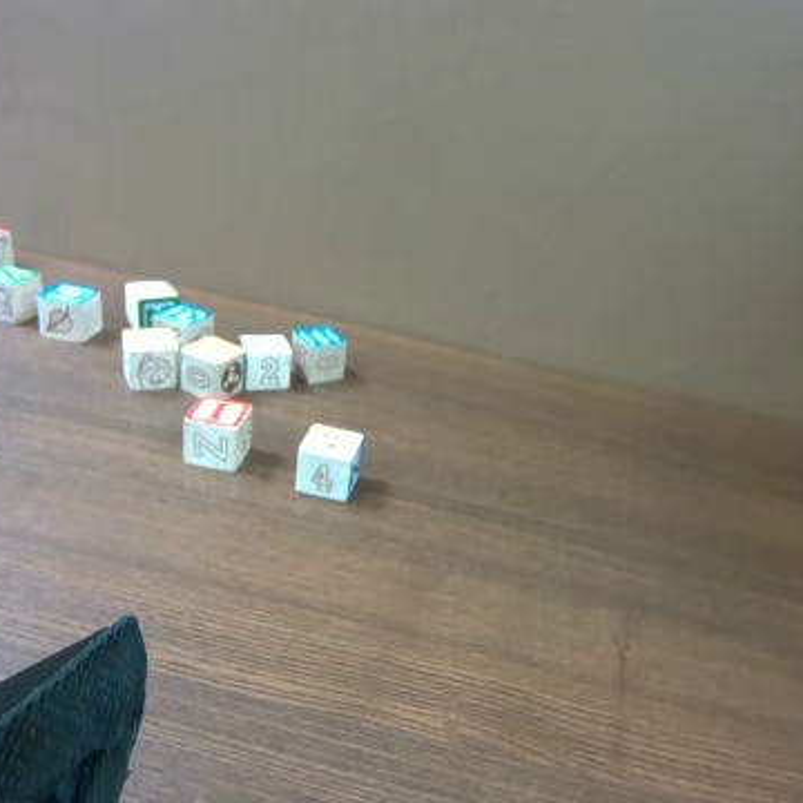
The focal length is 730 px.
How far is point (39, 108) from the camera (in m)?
0.579
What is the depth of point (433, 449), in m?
0.475
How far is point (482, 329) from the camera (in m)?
0.627
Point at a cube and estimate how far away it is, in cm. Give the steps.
Position in the image: (331, 449)
Edges: (323, 495), (336, 430)
Size in pixels = sqrt((336 - 323)^2 + (495 - 430)^2) = 66 px
Actual size ≈ 3.7 cm
Depth = focal length * actual size / size in pixels = 730 * 3.7 / 66 = 40.9 cm
